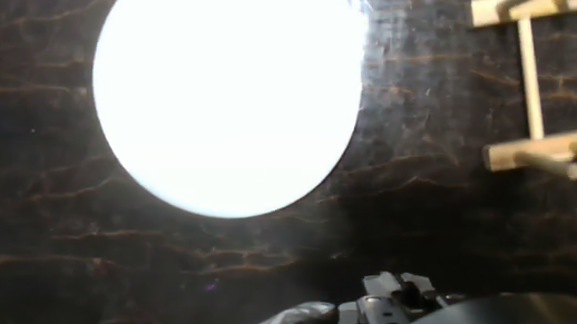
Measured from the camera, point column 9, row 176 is 44.6 centimeters away.
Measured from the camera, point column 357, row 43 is 40.7 centimeters away.
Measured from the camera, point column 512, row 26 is 39.3 centimeters away.
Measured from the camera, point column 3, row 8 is 42.9 centimeters away.
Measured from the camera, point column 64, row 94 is 43.3 centimeters away.
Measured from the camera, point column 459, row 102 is 40.4 centimeters away.
